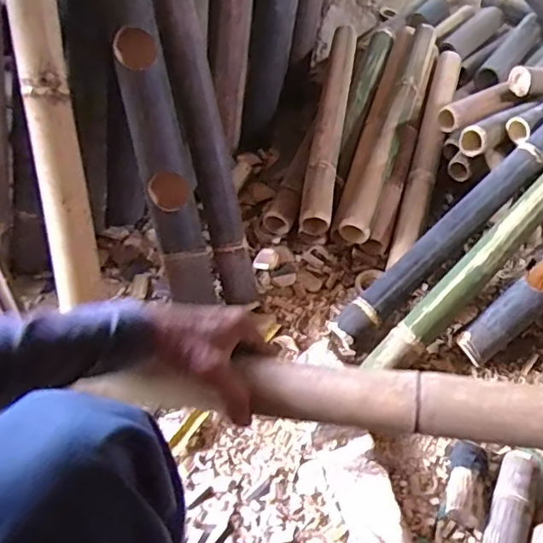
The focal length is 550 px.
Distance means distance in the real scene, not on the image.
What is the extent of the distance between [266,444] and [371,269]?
15.03 inches

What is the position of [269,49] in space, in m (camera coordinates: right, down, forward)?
(0.003, -0.473, 1.187)

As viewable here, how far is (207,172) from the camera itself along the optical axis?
36.13 inches

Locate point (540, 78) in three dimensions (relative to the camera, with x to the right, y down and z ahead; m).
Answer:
(0.544, -0.389, 1.036)

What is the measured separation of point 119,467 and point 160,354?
13.5 cm

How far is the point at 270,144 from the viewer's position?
1360 mm

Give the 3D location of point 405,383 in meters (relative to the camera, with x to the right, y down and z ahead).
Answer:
(0.113, 0.093, 0.448)

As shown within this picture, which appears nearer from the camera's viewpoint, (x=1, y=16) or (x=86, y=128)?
(x=1, y=16)

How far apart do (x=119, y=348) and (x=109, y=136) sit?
0.733 meters

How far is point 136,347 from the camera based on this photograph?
0.452 m

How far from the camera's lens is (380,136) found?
1096 millimetres

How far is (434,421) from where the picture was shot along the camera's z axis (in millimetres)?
435

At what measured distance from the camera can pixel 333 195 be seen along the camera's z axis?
3.388 feet

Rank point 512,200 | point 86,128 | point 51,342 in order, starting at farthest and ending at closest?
1. point 86,128
2. point 512,200
3. point 51,342

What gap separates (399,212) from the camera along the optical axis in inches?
42.06

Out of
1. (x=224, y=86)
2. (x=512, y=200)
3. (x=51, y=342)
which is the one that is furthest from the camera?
(x=224, y=86)

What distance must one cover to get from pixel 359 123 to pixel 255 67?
251 mm

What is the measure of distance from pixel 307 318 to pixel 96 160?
0.488 meters

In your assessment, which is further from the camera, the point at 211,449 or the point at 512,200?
the point at 512,200

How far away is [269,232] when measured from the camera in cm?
108.7

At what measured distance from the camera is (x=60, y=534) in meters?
0.315

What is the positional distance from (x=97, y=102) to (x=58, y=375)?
730 millimetres
